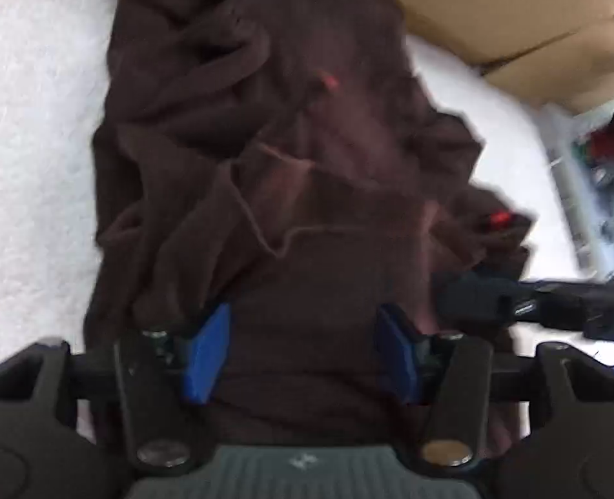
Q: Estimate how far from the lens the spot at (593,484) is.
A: 51 mm.
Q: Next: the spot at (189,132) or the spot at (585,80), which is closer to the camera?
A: The spot at (189,132).
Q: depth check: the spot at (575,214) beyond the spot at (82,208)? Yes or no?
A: Yes.
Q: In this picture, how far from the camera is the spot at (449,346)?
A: 103 mm.
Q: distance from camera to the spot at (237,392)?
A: 161 mm.
